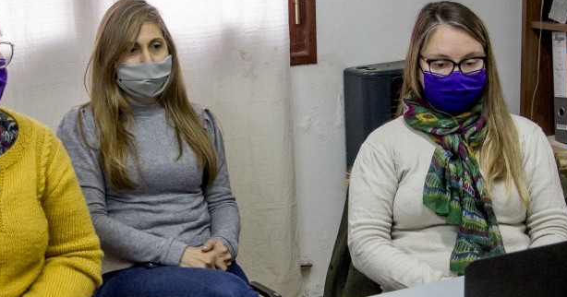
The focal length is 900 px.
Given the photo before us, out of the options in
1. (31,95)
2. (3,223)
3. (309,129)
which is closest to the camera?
(3,223)

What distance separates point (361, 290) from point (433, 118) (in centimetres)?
46

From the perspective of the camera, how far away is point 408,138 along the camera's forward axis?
2.22m

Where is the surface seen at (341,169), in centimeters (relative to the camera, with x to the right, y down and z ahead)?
(21, 7, 324)

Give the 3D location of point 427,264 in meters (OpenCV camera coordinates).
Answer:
(0.33, 0.27, 2.10)

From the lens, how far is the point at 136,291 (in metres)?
2.18

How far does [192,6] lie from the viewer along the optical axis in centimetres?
278

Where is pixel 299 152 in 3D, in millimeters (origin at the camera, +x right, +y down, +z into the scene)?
(57, 14, 3153)

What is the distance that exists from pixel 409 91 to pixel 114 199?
0.81 metres

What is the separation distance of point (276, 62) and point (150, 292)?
1.05 metres

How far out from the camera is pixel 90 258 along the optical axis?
205 cm

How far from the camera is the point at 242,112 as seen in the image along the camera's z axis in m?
2.93

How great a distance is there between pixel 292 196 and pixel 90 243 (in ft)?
3.65

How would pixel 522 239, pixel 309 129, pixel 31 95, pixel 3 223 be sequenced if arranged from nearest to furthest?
1. pixel 3 223
2. pixel 522 239
3. pixel 31 95
4. pixel 309 129

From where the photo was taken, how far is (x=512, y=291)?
1219 mm

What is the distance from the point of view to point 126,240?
228 centimetres

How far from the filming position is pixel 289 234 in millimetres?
3070

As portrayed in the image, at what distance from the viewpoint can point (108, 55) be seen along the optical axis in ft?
7.69

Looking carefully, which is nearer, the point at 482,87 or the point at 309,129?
the point at 482,87

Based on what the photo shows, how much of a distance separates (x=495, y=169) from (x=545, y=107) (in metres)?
1.40

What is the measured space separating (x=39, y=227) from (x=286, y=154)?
1.23 m

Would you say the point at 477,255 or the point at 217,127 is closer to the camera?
the point at 477,255

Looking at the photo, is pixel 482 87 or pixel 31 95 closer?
pixel 482 87
